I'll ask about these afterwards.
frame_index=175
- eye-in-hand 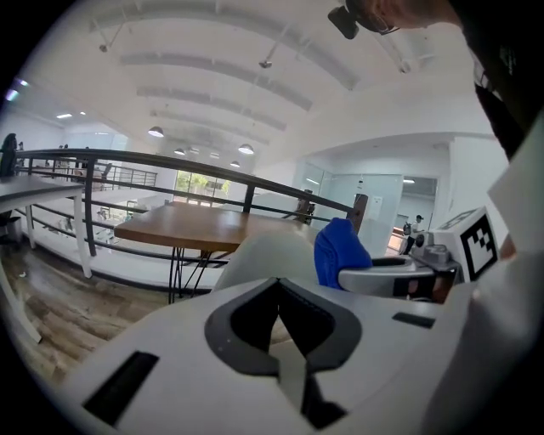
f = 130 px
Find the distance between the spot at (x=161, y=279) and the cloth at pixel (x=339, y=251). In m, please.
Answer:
Around 1.25 m.
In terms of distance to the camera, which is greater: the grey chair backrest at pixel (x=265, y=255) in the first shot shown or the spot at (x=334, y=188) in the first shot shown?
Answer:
The spot at (x=334, y=188) in the first shot shown.
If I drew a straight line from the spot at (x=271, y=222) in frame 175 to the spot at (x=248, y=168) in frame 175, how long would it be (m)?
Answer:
Around 6.25 m.
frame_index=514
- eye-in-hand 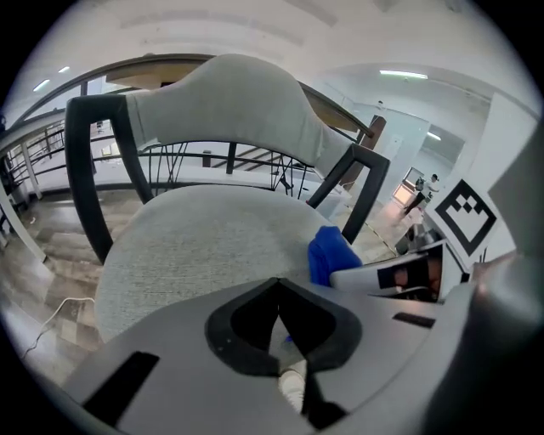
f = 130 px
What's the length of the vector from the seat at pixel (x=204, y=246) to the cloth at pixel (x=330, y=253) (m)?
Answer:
Around 0.16 m.
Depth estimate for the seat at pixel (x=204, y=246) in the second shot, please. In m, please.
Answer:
Around 0.15 m.
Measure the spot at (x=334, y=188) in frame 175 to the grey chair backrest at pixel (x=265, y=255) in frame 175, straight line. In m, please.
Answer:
Around 4.53 m.
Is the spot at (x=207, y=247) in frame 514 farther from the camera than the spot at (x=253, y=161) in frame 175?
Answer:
No.
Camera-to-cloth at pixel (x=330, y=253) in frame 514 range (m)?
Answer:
Around 0.15 m.
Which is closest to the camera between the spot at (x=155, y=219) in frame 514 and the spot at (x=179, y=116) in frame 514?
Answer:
The spot at (x=155, y=219) in frame 514.
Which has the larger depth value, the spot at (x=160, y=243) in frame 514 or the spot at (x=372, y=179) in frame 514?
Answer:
The spot at (x=372, y=179) in frame 514.
